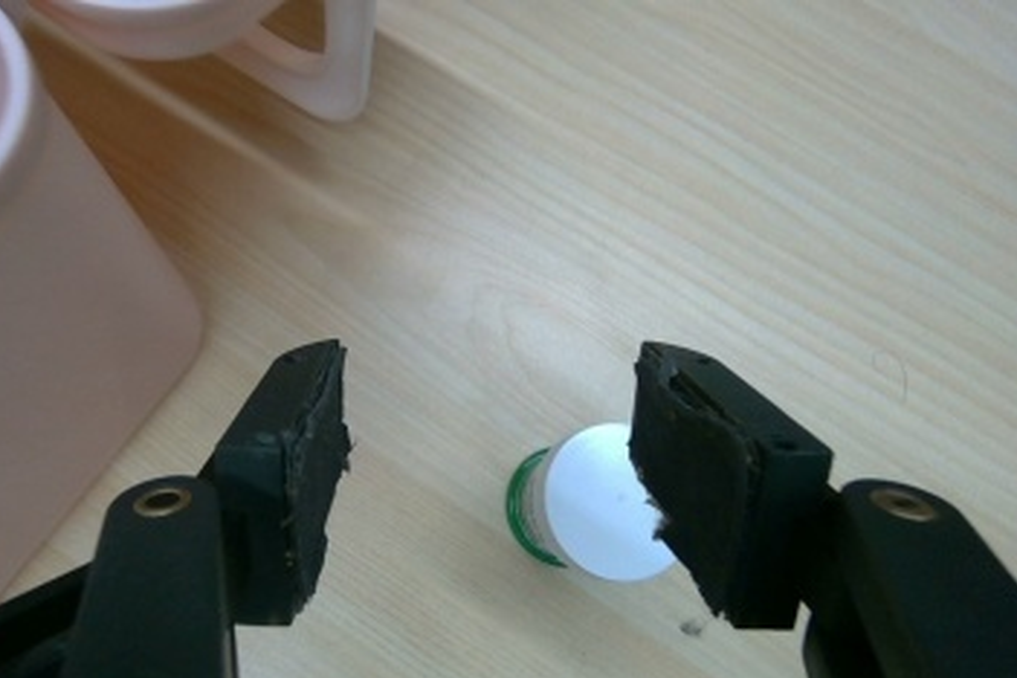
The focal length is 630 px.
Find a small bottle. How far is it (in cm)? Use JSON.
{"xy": [580, 514], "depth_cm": 15.7}
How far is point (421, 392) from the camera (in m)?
0.219
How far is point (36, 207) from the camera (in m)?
0.106
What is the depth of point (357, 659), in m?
0.194
